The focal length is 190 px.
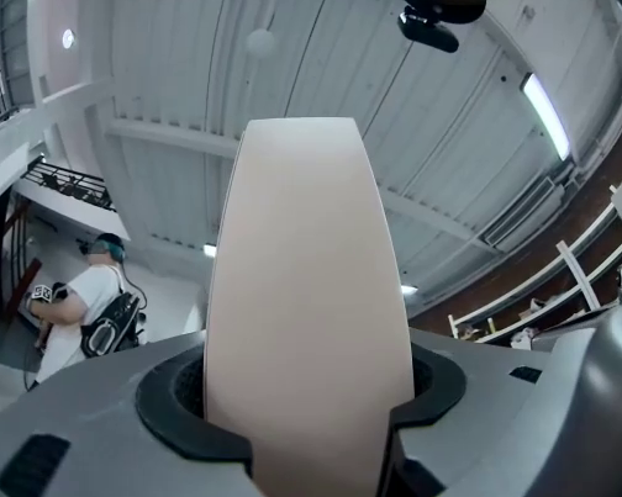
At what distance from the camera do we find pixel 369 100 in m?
1.244

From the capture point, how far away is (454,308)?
3195 millimetres

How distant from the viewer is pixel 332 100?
4.130 feet

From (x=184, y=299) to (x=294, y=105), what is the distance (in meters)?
3.862

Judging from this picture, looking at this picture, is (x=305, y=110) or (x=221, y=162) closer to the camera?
(x=305, y=110)

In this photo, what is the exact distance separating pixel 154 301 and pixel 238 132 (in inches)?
139.72

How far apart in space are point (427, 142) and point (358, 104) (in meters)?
0.776

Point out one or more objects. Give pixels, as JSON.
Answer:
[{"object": "board", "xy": [309, 290]}]

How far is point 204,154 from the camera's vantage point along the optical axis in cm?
160.4

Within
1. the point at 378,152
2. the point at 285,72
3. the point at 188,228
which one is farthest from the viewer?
the point at 188,228

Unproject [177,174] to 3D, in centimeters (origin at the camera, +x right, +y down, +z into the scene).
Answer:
(-154.2, -83.7, 175.8)

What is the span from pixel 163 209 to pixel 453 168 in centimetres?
367.4

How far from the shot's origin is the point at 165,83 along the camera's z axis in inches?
39.96

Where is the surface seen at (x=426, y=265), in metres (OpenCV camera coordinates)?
(2.051, 0.330, 3.072)

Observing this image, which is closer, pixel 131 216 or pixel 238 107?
pixel 238 107

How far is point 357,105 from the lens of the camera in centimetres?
128.3

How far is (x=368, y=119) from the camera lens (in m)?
1.366

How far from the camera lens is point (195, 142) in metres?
1.322
